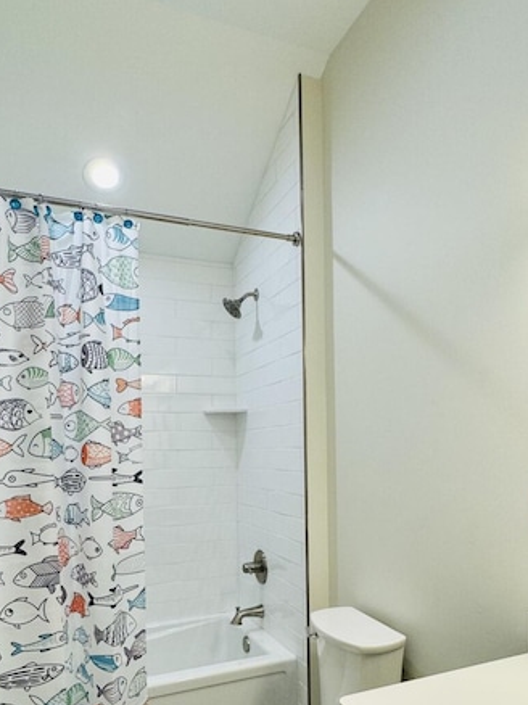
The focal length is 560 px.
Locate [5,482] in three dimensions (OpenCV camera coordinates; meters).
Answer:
(-0.83, 0.43, 1.79)

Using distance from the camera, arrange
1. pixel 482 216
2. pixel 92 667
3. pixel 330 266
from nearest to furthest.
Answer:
pixel 482 216 < pixel 92 667 < pixel 330 266

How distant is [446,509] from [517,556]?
268 millimetres

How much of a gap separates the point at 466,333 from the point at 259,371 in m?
1.37

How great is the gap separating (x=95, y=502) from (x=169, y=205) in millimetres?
1462

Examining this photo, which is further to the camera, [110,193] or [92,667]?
[110,193]

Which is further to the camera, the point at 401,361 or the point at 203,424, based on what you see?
the point at 203,424

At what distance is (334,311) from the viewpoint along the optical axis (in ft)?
7.24

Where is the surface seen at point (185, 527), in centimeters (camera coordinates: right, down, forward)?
(-41, 94, 283)

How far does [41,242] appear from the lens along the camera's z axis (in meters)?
2.03

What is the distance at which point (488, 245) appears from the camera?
1.47 meters

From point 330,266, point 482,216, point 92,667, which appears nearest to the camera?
point 482,216

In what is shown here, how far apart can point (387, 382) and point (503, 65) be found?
88 centimetres

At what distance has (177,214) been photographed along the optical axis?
9.23 feet

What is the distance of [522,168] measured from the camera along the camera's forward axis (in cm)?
139

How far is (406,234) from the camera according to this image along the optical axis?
1816mm

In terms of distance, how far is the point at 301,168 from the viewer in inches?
94.5

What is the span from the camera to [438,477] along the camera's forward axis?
1.53 metres

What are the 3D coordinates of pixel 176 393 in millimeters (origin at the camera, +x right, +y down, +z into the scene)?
(-454, 244, 2942)

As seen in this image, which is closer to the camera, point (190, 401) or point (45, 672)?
point (45, 672)

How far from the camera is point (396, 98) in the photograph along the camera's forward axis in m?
1.94

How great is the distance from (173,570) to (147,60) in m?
2.23

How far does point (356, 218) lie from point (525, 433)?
3.58ft
